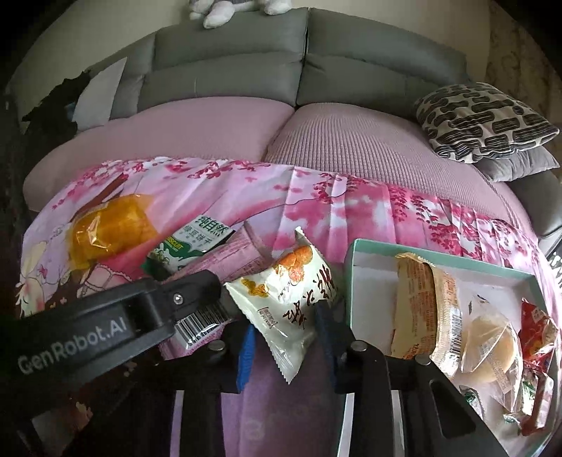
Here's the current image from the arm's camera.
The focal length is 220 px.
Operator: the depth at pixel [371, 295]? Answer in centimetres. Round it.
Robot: roughly 16 cm
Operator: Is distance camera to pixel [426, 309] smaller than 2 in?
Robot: no
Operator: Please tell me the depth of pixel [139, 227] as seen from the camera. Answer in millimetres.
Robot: roughly 166 mm
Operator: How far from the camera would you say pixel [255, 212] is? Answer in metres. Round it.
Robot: roughly 0.21 m
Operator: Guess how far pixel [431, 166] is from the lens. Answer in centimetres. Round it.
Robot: roughly 32 cm
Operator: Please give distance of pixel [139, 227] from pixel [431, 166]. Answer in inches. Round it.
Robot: roughly 18 in
